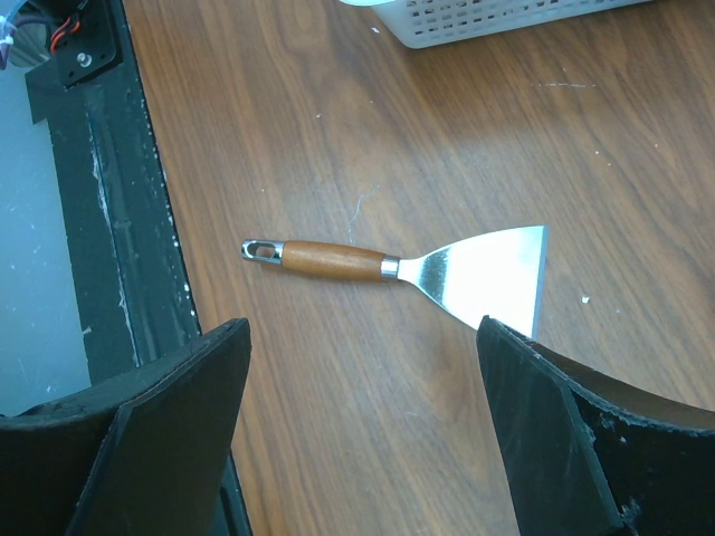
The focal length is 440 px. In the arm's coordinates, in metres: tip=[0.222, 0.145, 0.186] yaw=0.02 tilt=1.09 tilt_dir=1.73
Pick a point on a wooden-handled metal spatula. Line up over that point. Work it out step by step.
Wooden-handled metal spatula: at (485, 274)
Where the gripper would land: (425, 346)
Error right in the image: about 0.044 m
Error up in the image: about 0.050 m
Image right, in the arm's axes = (cos(yaw), sin(yaw)) = (cos(0.02), sin(0.02)) = (1.000, 0.020)
Image up, in the arm's axes = (-sin(yaw), cos(yaw)) = (-0.020, 1.000)
Move = error right * image right + error up * image up = 0.044 * (1.000, 0.020) + 0.050 * (-0.020, 1.000) = (0.043, 0.051) m
New position = tip + move = (0.222, 0.145) + (0.043, 0.051) = (0.265, 0.196) m
Distance to move = sqrt(0.043^2 + 0.051^2) = 0.067 m
Lined up before the move (within 0.02 m)? 0.067 >= 0.02, so no
